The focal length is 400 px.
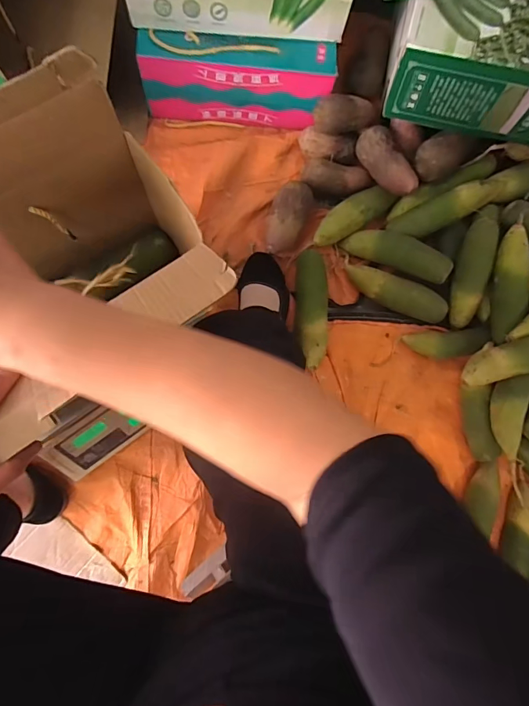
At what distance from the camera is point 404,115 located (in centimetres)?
68.0

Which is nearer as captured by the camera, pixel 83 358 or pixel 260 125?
pixel 83 358

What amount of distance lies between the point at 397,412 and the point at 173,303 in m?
0.562

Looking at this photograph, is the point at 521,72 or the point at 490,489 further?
the point at 490,489

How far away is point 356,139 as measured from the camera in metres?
0.760

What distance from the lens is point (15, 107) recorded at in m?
0.299

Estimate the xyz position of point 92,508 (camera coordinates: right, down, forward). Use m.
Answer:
(-0.295, 0.266, 0.691)

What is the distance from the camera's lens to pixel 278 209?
0.726 metres

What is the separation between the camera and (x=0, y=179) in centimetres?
35.8

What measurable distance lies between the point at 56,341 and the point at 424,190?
2.470 feet

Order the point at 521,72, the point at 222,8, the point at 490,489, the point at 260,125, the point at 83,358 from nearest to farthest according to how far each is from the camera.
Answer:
the point at 83,358 → the point at 521,72 → the point at 222,8 → the point at 490,489 → the point at 260,125

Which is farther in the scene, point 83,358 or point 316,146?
point 316,146

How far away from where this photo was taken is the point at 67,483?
2.254 feet

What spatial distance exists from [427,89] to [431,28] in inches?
3.06

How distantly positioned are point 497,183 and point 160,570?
2.907 feet

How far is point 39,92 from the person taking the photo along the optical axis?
0.298 metres

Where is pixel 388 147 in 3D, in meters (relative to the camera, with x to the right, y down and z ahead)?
(0.221, -0.365, 0.717)

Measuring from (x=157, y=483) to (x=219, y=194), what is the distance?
54.8cm

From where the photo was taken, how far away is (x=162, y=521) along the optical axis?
67.6 centimetres

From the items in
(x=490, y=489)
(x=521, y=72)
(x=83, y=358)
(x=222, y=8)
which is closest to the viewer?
(x=83, y=358)

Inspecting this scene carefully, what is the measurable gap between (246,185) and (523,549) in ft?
2.683

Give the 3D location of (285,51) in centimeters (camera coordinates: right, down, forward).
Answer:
(3.6, -51.6, 69.0)

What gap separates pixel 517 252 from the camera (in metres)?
0.679
